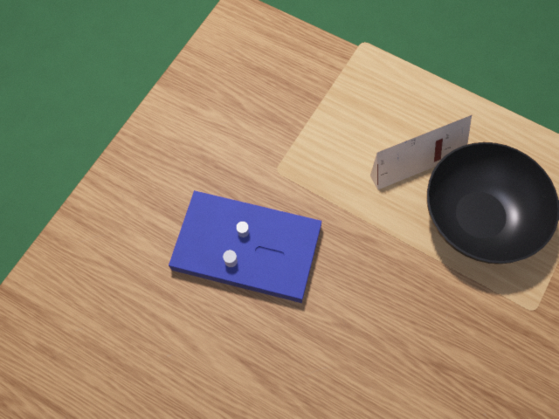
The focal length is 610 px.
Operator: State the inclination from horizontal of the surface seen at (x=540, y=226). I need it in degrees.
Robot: 56
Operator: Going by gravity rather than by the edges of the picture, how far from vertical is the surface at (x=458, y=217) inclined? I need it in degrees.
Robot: 87
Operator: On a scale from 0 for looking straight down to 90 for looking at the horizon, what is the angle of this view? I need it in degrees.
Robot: 22
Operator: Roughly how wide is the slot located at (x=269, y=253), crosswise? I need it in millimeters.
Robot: 13
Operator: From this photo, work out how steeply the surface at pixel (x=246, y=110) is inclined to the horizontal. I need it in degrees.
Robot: 0
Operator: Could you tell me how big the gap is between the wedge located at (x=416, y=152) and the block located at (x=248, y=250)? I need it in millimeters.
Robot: 108
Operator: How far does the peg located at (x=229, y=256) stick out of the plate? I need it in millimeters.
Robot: 23
